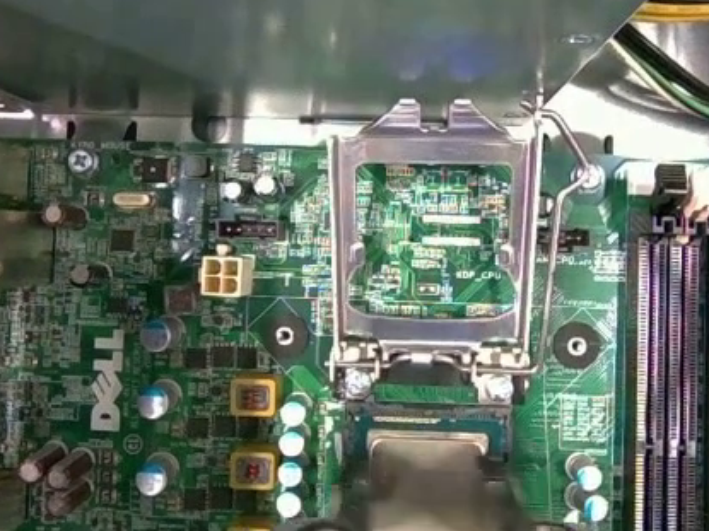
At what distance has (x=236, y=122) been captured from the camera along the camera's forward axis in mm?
185

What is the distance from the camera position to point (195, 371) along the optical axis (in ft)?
0.595

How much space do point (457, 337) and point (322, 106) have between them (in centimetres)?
6.7

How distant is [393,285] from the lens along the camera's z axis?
17.7 cm

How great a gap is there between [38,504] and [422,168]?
5.28 inches

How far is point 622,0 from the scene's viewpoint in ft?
0.293

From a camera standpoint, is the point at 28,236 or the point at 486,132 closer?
the point at 486,132

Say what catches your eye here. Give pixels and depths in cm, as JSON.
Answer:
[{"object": "raised load plate", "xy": [345, 245], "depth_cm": 16.7}, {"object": "green motherboard", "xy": [164, 313], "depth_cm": 18.2}]

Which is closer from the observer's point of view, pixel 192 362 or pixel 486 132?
pixel 486 132

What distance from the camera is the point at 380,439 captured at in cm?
17.1

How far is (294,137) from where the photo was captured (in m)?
0.183

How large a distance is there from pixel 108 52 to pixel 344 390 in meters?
0.098

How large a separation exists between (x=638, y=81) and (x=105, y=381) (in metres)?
0.165

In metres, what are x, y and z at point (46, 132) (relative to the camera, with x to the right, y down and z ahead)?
(-0.086, -0.038, 0.191)

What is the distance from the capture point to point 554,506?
175 mm

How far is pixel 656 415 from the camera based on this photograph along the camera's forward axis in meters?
0.170

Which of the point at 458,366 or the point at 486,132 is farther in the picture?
the point at 458,366

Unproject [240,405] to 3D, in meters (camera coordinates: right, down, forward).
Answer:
(-0.028, 0.035, 0.173)
